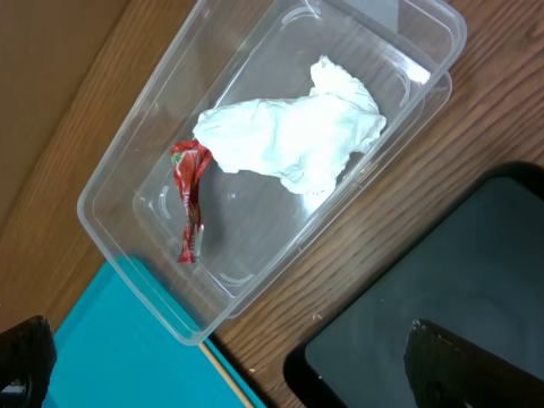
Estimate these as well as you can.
How far forward until the jaws are level with the wooden stick?
21.5 centimetres forward.
Quick sanity check: is the white tissue closer than 55 centimetres to the end effector tips?
Yes.
Tell me the up/down offset of the wooden stick relative to the end effector's line of sight in the wrist image.
Moving 28.6 centimetres down aligns it.
